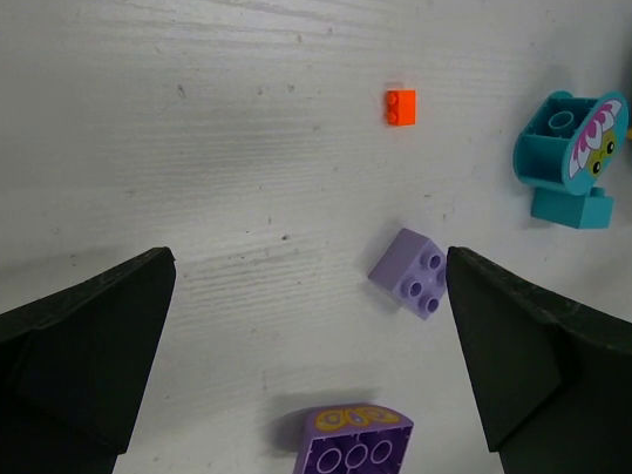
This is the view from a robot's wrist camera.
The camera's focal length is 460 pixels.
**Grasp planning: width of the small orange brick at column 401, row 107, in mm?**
Roughly 14 millimeters.

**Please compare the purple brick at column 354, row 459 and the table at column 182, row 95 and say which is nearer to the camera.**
The table is in front.

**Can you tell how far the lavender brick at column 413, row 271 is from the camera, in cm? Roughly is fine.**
About 22 centimeters from the camera.

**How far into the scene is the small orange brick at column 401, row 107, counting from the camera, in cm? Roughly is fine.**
That's 21 centimeters.

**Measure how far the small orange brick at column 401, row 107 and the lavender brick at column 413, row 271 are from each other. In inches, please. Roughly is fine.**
Estimated: 3 inches.

